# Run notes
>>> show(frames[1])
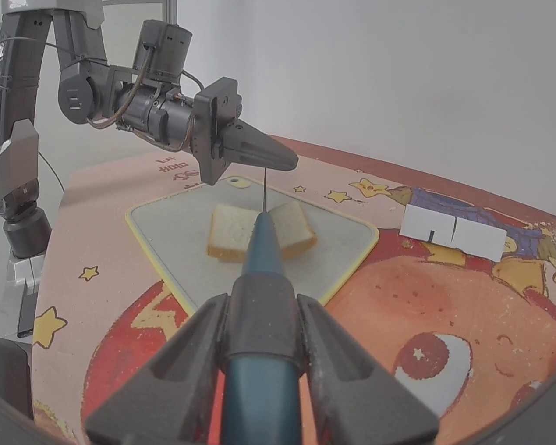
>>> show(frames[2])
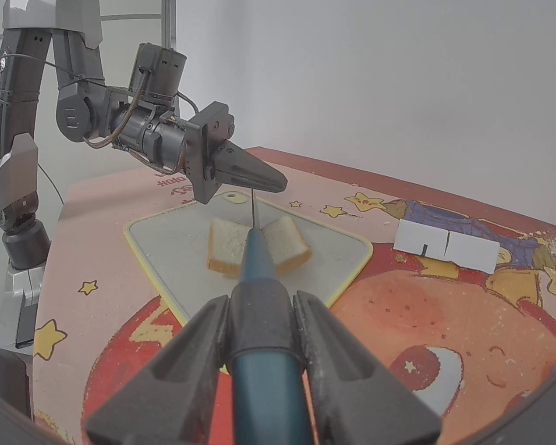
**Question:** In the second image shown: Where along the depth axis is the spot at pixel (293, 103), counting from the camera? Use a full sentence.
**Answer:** The camera is separated from the spot at pixel (293, 103) by 59.7 cm.

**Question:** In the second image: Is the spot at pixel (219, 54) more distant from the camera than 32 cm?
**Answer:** Yes.

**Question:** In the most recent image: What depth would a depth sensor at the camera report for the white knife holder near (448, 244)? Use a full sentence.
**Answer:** The white knife holder near (448, 244) lies at roughly 21.5 cm from the camera.

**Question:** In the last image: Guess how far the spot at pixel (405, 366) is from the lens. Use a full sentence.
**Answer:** The z-distance from the camera to the spot at pixel (405, 366) is 13.2 cm.

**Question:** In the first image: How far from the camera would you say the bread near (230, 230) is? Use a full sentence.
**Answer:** Relative to the camera, the bread near (230, 230) sits at a depth of 21.6 cm.

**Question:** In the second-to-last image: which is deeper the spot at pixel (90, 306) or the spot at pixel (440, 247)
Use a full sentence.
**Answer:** As for the spot at pixel (90, 306) and the spot at pixel (440, 247), the farther away is the spot at pixel (440, 247).

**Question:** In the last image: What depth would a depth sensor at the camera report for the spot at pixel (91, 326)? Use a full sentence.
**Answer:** The distance between the lens and the spot at pixel (91, 326) is 14.3 cm.

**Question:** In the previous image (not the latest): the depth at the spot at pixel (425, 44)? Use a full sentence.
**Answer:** From where the picture was taken, the spot at pixel (425, 44) is about 30.6 cm away.

